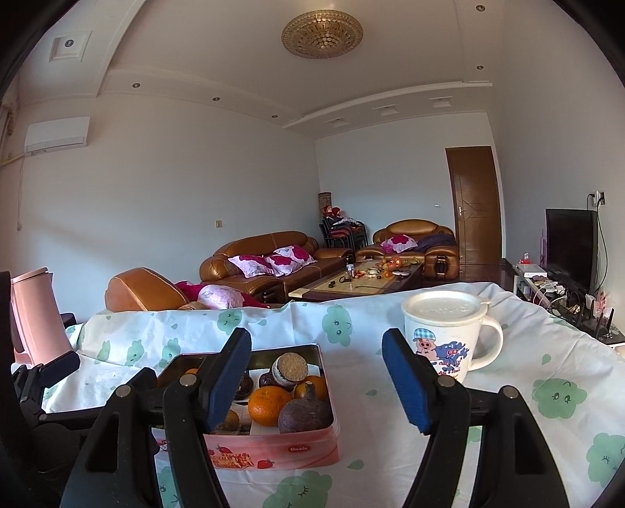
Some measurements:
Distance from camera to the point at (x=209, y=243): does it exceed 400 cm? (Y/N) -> N
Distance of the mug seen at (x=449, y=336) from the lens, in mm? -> 195
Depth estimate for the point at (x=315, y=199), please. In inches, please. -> 181
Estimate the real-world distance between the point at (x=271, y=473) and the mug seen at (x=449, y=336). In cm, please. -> 20
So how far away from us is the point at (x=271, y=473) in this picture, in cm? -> 15
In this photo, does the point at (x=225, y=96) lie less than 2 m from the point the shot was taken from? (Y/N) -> N
